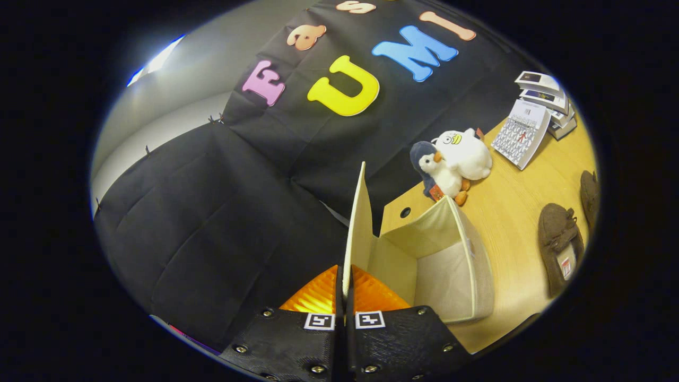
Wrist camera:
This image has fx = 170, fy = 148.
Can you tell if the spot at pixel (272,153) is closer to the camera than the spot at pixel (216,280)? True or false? false
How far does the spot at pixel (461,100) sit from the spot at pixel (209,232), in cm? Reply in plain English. A string stretched from the spot at pixel (209,232) to the spot at pixel (461,100) would measure 127.1 cm.
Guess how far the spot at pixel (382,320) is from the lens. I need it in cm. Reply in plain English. The spot at pixel (382,320) is at a depth of 6.1 cm.
